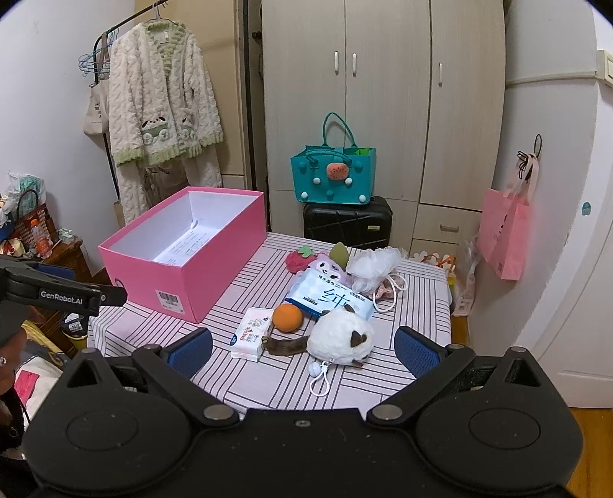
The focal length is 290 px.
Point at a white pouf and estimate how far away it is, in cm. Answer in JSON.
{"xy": [373, 264], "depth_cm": 42.1}
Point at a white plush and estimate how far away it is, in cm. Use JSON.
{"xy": [341, 337], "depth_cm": 32.0}
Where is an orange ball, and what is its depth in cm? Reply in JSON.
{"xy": [287, 317], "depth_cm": 39.4}
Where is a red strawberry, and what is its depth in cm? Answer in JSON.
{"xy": [299, 258], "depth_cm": 50.2}
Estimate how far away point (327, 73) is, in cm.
96.4
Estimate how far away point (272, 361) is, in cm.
36.3
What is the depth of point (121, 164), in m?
0.889
